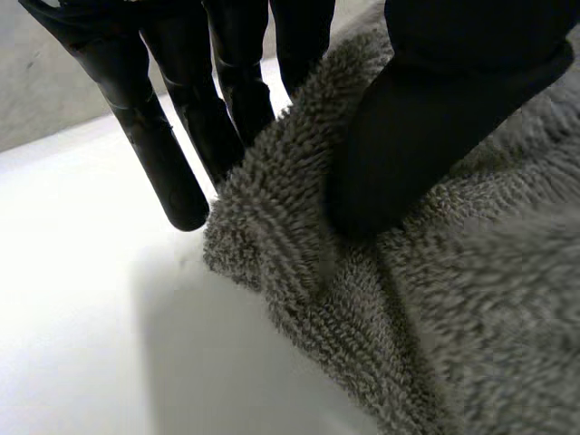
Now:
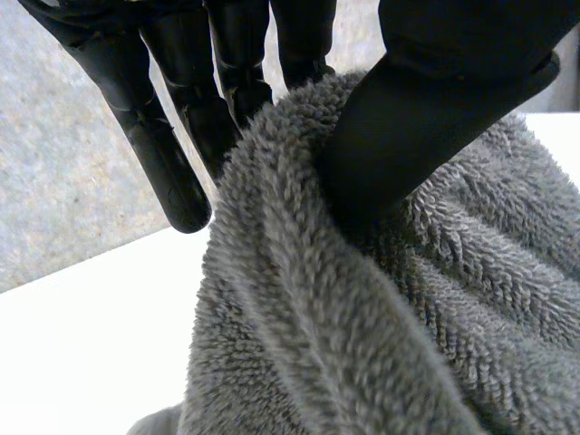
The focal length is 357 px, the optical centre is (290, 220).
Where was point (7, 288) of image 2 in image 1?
out of view
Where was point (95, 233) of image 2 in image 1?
[56, 106]
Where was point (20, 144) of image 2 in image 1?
out of view
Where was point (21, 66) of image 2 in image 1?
out of view
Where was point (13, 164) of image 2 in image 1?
out of view
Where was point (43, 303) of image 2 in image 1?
[7, 167]
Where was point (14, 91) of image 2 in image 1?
out of view
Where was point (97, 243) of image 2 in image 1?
[59, 117]
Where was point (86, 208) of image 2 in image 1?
[42, 77]
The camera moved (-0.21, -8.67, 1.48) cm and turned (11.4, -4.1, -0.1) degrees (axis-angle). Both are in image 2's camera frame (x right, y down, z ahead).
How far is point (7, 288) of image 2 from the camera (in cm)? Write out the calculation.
Same point in image 1: out of view, so can't triangulate
Depth ≈ 55.6 cm
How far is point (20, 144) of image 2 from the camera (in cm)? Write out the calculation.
Same point in image 1: out of view, so can't triangulate
Depth ≈ 52.3 cm
